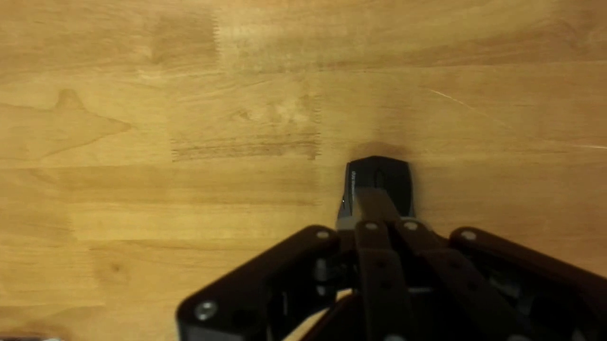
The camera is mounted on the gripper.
Q1. I'd like to know the distance between the spot at (126, 69) and the spot at (470, 186). Report lengths in mm. Tell me briefly.
A1. About 318 mm.

Q2. For this image, determine the depth of the spot at (117, 255). Report lengths in mm. Tell me briefly.
A2. I'd say 352 mm.

Q3. Compute the depth of the spot at (126, 69) in camera coordinates. Report lengths in mm. Tell me briefly.
A3. Around 297 mm.

Q4. What is the Euclidean distance between the spot at (179, 240) and the spot at (412, 90)? Report lengths in mm. Tell me briefly.
A4. About 260 mm apart.

Q5. i need the depth for the spot at (179, 240)
Report lengths in mm. Tell me briefly.
A5. The spot at (179, 240) sits about 344 mm away.

Q6. Compute the depth of the spot at (412, 90) in camera coordinates. Report lengths in mm. Tell me briefly.
A6. It's 292 mm away.

Q7. What distance is the spot at (470, 186) from the camera at? Report lengths in mm. Tell me briefly.
A7. I'd estimate 314 mm.

Q8. Find the depth of the spot at (25, 162). Report lengths in mm. Tell me briefly.
A8. The camera is 327 mm from the spot at (25, 162).

